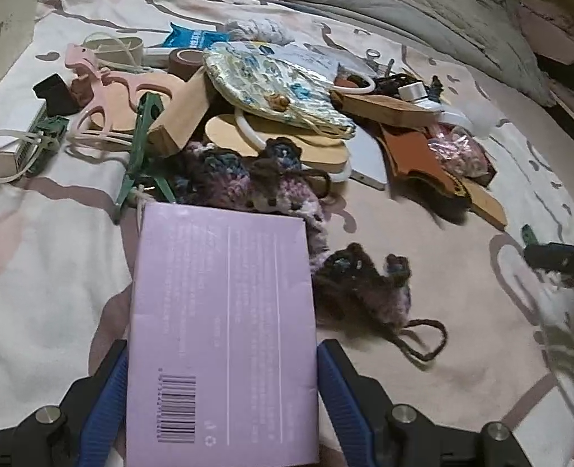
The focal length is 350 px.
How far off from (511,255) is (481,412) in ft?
0.528

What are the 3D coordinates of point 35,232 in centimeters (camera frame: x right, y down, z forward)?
(-11.4, -0.3, 12.8)

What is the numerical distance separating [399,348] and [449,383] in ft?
0.114

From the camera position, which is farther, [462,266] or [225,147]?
[462,266]

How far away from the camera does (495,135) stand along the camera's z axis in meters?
0.476

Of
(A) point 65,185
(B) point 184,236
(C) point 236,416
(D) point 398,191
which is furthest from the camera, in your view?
(D) point 398,191

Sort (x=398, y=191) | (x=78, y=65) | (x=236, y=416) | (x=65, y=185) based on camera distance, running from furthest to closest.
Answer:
(x=398, y=191), (x=78, y=65), (x=65, y=185), (x=236, y=416)

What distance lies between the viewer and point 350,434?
8.0 centimetres

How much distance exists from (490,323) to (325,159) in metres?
0.144

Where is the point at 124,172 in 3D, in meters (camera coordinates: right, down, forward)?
(-0.085, -0.034, 0.168)

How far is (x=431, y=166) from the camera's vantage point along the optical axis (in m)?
0.239

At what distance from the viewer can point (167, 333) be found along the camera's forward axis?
0.103 meters

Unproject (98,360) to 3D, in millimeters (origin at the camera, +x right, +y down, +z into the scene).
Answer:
(-66, 45, 104)

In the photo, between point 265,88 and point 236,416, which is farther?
point 265,88

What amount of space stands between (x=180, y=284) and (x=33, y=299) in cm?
6.4

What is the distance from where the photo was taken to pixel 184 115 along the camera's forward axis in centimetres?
17.5

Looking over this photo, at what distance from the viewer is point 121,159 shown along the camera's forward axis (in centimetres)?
17.4

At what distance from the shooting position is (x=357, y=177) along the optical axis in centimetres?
23.4

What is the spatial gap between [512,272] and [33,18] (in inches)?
20.13

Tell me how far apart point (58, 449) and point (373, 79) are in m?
0.397

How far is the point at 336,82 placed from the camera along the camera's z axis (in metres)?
0.313

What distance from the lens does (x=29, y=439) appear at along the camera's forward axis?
0.051 metres

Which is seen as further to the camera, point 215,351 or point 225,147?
point 225,147
